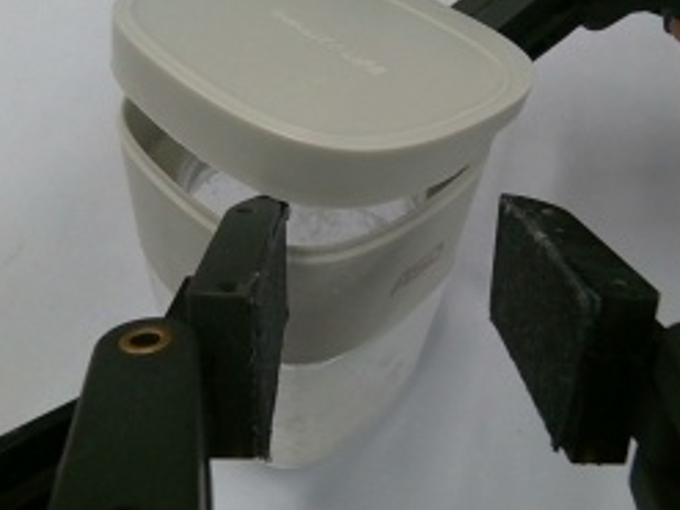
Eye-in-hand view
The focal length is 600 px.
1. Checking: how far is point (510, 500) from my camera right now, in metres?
approx. 0.203 m
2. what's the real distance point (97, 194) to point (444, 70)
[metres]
approx. 0.165 m
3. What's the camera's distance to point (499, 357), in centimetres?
approx. 23.0 cm
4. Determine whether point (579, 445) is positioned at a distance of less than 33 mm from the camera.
nope
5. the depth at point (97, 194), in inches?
approx. 9.4 in
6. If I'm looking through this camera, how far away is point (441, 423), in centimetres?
approx. 21.3 cm
